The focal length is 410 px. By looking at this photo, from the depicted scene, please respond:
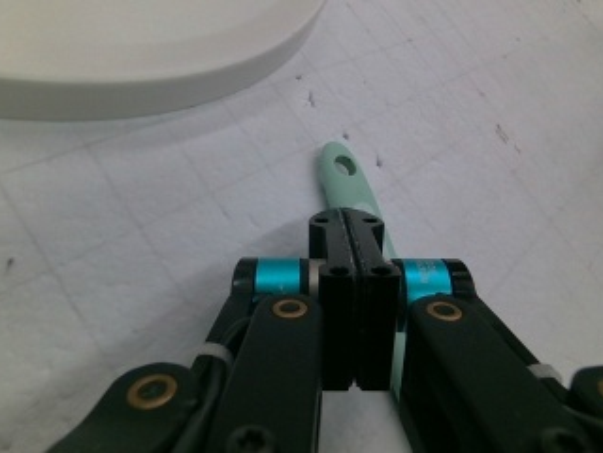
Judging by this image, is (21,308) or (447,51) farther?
(447,51)

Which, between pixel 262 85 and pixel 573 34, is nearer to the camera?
pixel 262 85

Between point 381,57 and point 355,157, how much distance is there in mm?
61

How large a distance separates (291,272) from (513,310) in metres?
0.10

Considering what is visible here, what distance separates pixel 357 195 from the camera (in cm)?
11.1

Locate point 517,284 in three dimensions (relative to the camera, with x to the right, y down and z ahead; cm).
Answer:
(7.5, 2.0, 14.1)

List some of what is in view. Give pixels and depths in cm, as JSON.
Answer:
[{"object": "mint handle", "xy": [340, 176], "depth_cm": 11.5}]

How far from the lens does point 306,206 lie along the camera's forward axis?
11.7cm

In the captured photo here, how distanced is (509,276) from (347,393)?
3.05 inches

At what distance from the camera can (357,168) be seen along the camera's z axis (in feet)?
0.39

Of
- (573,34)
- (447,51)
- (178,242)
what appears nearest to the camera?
(178,242)

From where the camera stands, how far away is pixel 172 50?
105 mm

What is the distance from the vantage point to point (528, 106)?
0.640ft

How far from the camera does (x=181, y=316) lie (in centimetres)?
9.1

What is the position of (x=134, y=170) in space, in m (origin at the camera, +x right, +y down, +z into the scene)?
(-0.041, -0.014, 0.100)

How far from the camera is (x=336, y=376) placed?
2.91 inches

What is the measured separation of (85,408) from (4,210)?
0.143ft

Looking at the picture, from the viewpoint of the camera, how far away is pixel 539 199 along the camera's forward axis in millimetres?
167
